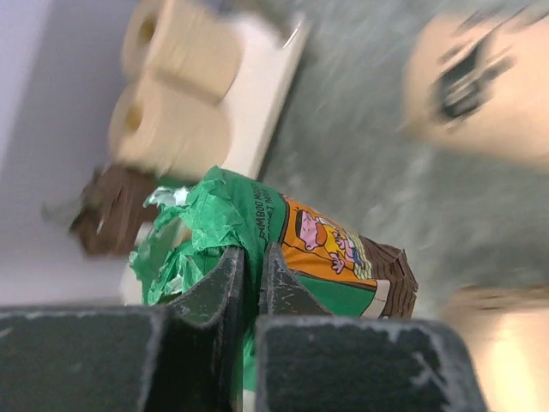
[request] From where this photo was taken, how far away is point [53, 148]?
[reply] 50.3 centimetres.
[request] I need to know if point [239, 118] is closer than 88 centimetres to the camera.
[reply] Yep.
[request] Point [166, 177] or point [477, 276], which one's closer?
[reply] Point [477, 276].
